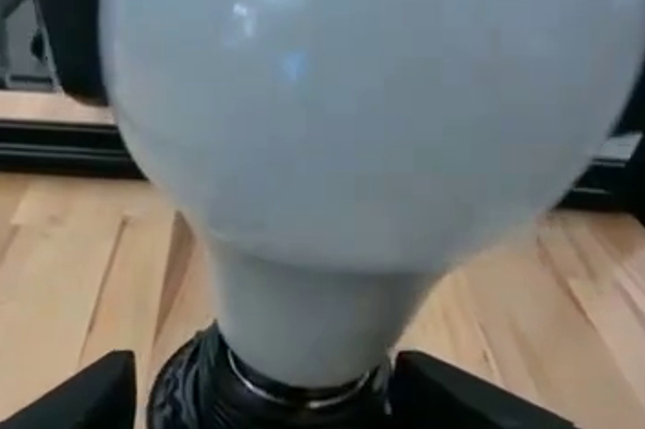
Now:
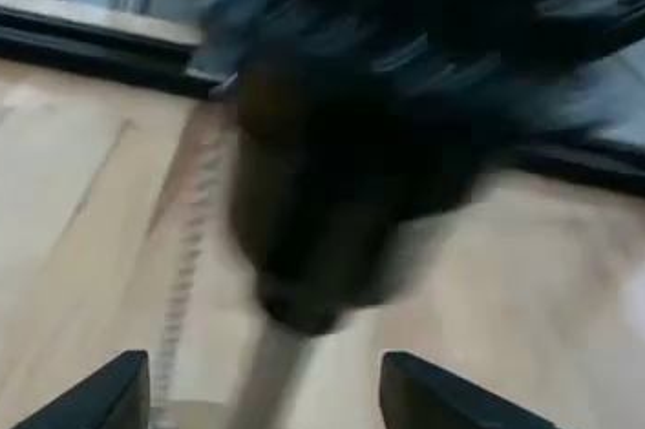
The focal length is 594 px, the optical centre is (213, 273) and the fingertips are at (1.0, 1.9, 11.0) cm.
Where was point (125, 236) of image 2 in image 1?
[136, 344]
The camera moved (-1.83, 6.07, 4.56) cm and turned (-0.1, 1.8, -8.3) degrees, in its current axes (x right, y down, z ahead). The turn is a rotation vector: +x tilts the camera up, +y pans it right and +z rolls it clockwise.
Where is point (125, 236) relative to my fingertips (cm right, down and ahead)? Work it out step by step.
Match in image 1: (136, 344)
Lens distortion: small
With the camera's turn undone = (136, 344) rotated by (0.1, -1.8, 8.3) degrees = (108, 330)
Disparity in y = 330 - 236 = 94 px
Pixels from centre = 330 - 273 = 57 px
Depth = (focal length · move down - pixels from centre · move ahead) / disparity = (594 · 6.07 - 57 · 4.56) / 94 = (3605.58 - 259.92) / 94 = 3345.66 / 94 = 35.6 cm
Right of the camera = (x - centre x) · depth / focal length = (125 - 213) · 35.6 / 594 = -5.3 cm
Down from the camera = (y - centre y) · depth / focal length = (236 - 273) · 35.6 / 594 = -2.2 cm
From the fingertips = (right, down, depth) - fingertips = (-5.3, -2.2, 35.6) - (1.0, 1.9, 11.0) = (-6.3, -4.1, 24.6) cm
Between the fingers? no
